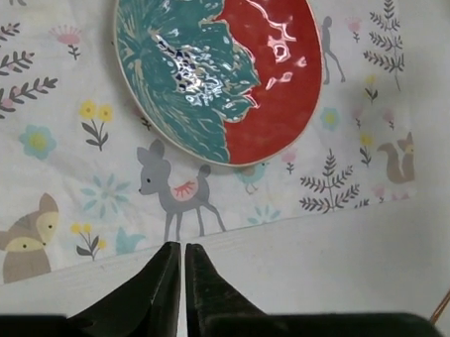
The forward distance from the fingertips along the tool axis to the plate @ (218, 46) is 264mm.
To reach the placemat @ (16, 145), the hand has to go left.
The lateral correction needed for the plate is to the right.
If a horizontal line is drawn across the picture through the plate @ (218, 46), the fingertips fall below it.
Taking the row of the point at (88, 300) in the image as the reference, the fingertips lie above it.
